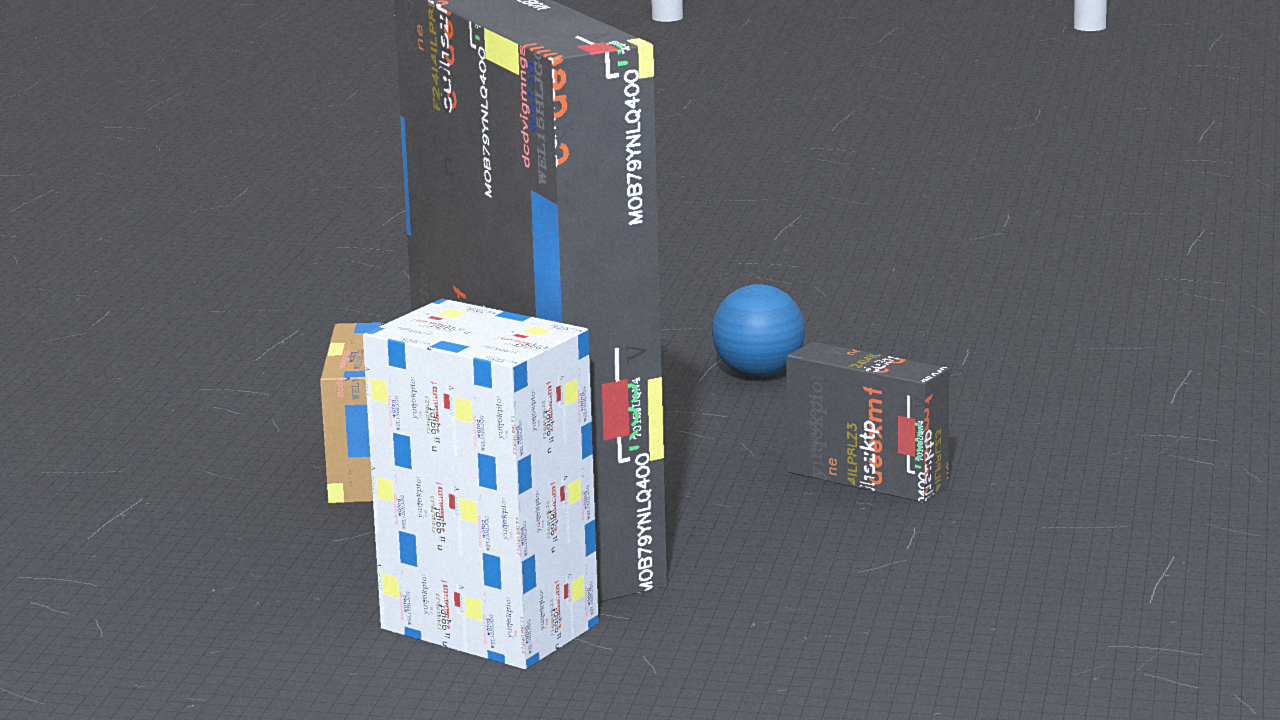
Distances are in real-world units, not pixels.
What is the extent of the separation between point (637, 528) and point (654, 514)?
0.037 ft

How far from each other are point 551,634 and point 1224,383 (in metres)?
0.528

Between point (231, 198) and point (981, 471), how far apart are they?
2.470 ft

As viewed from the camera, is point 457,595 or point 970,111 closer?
point 457,595

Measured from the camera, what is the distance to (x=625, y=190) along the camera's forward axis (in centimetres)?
145.2

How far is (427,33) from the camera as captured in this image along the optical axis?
154.4 centimetres

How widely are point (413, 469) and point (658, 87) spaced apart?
107.2 centimetres

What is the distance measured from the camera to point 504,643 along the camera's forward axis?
4.750ft

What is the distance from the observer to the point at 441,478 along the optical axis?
1.439 metres

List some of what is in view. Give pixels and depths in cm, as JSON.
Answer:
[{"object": "ball", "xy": [757, 330], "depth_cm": 178.6}]

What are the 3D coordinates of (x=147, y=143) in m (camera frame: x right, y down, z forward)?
(-0.389, -0.171, 2.355)

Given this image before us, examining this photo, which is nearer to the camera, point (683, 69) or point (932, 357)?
point (932, 357)

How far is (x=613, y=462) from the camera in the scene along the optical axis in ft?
4.907

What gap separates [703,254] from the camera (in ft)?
6.728

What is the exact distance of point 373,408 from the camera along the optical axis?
57.12 inches

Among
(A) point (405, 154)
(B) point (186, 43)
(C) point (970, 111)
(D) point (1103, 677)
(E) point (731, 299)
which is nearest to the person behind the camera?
(D) point (1103, 677)

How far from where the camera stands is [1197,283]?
1.964 meters

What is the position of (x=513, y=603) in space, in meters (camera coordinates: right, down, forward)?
(-0.061, 0.117, 1.436)
